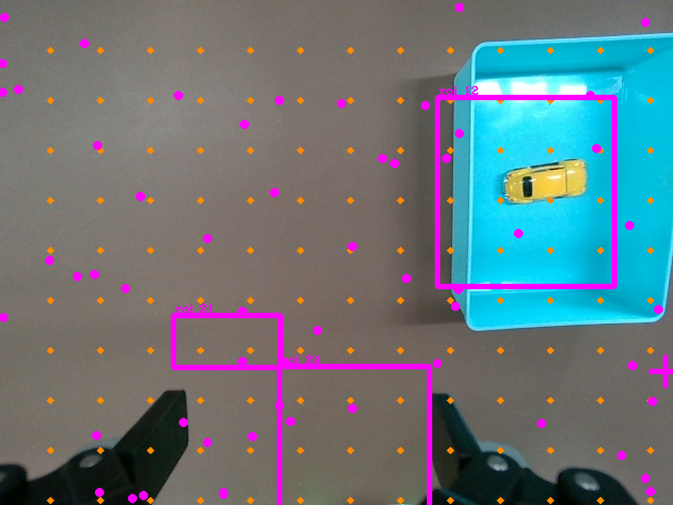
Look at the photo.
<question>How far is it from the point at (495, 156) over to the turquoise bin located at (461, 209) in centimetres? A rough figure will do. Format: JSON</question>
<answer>{"value_cm": 12}</answer>
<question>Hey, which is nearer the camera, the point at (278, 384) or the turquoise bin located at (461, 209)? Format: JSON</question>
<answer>{"value": "turquoise bin located at (461, 209)"}</answer>
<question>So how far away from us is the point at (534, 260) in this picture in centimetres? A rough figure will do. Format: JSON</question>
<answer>{"value_cm": 58}</answer>
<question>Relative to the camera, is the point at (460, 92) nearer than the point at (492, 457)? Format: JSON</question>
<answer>{"value": false}</answer>
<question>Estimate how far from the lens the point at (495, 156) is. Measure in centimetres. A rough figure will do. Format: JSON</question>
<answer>{"value_cm": 55}</answer>
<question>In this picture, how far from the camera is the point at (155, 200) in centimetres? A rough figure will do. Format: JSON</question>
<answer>{"value_cm": 56}</answer>
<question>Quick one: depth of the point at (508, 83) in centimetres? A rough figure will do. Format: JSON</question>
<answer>{"value_cm": 53}</answer>
